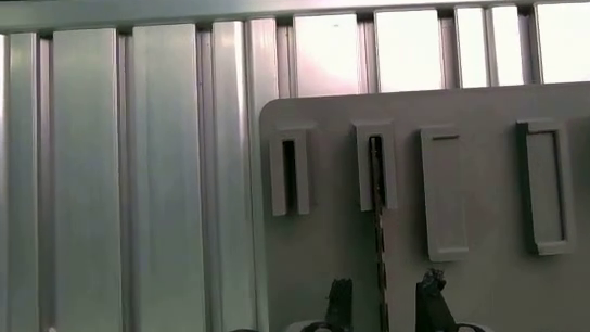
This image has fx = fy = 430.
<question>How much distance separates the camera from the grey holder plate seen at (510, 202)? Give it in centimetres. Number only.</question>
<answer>19.7</answer>
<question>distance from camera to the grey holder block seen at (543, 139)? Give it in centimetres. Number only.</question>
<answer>19.0</answer>
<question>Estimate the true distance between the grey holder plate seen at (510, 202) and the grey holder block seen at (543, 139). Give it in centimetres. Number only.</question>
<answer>3.3</answer>
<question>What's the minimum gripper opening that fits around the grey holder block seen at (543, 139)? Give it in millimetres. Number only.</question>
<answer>21</answer>
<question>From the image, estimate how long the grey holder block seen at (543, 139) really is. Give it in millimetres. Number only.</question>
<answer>58</answer>
